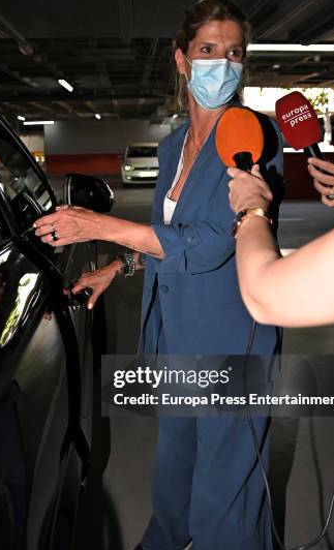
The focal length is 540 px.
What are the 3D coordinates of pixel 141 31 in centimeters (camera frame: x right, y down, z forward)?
(-31, -291, 654)

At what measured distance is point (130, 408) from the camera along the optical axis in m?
3.04

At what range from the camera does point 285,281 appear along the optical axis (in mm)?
761

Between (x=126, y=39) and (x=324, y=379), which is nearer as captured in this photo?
(x=324, y=379)

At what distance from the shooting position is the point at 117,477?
2.45 meters

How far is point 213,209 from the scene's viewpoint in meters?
1.38

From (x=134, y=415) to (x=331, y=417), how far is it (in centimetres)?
109

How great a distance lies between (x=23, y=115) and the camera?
94.2 ft

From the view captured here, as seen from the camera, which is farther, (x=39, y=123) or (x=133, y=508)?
(x=39, y=123)

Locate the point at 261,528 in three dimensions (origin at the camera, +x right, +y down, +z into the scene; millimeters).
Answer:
(277, 748, 1595)

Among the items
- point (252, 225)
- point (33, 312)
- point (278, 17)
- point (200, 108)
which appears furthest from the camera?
point (278, 17)

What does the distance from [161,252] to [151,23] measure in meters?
5.45

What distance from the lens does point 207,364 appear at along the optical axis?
1557mm

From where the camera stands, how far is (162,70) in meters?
13.4

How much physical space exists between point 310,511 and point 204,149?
61.6 inches

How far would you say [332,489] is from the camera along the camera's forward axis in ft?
7.63

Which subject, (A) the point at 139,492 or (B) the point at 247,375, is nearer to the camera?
(B) the point at 247,375

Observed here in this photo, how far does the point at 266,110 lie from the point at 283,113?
69.4ft

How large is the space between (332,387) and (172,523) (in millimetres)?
1703

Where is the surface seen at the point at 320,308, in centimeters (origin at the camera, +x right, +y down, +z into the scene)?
(21, 5, 74)

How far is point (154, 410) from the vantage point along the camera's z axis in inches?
118

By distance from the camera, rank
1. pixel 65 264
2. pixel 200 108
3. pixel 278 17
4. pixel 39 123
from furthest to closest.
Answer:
pixel 39 123 > pixel 278 17 > pixel 65 264 > pixel 200 108

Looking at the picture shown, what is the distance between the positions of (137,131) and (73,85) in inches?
649
